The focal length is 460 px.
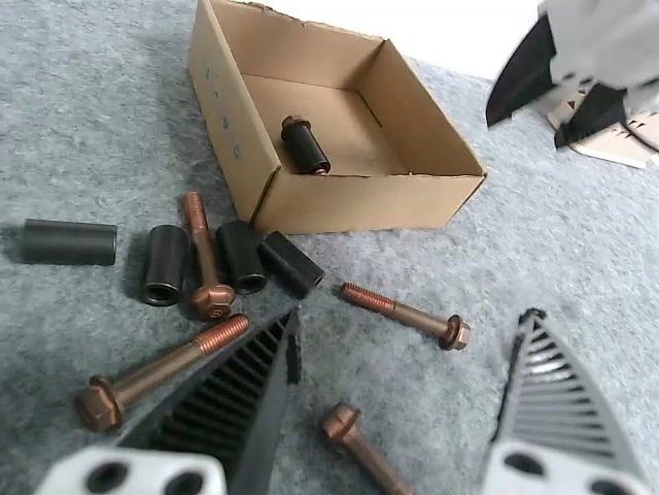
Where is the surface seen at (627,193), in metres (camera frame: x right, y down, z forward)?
(0.335, -0.061, 0.524)

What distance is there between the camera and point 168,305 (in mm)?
207

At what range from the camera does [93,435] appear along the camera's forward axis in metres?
0.17

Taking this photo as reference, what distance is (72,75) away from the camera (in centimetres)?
27.2

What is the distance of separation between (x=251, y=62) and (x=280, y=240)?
0.546ft

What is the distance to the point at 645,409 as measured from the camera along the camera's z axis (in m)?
0.29

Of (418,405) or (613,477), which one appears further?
(418,405)

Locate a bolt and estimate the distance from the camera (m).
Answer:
(406,314), 0.254 m

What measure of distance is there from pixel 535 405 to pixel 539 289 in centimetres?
27.1

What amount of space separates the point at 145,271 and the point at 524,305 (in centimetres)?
23.9

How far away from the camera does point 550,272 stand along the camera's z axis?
35.2 cm

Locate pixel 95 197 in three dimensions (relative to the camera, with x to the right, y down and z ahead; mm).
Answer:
(-114, -24, 227)

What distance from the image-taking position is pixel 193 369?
0.640 ft

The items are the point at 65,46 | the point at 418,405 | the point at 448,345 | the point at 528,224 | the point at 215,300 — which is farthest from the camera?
the point at 528,224

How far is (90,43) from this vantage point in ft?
0.97

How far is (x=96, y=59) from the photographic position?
28.9 cm

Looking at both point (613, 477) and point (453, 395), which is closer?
point (613, 477)
